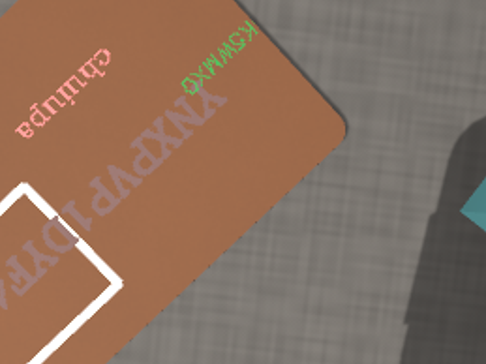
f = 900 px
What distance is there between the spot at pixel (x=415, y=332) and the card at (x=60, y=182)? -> 2.6 inches
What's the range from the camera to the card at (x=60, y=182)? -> 6.3 inches
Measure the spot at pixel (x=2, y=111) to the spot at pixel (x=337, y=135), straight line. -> 2.2 inches
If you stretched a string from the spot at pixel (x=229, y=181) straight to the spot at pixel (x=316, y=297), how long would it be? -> 1.0 inches
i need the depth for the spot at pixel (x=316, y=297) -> 6.2 inches
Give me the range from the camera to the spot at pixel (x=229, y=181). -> 6.2 inches
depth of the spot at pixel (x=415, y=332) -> 6.1 inches
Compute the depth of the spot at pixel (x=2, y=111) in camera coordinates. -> 6.3 inches
